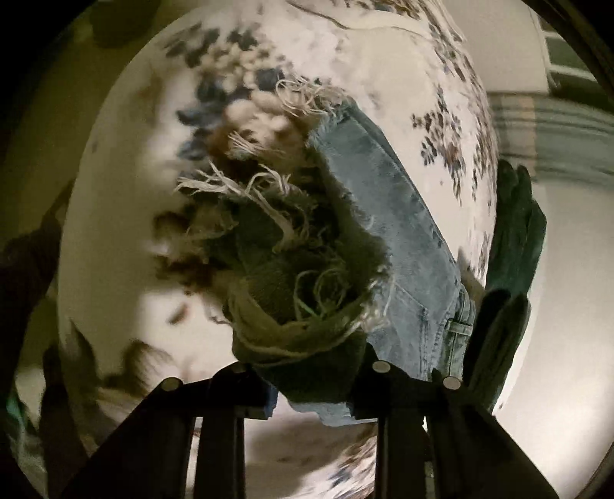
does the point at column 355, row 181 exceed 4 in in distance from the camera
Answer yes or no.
yes
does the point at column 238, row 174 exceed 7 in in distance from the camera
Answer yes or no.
no
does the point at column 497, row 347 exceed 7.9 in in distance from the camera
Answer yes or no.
yes
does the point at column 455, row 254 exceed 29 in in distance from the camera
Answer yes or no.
no
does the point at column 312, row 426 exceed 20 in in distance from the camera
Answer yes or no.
no
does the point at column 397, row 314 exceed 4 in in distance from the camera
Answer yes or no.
yes
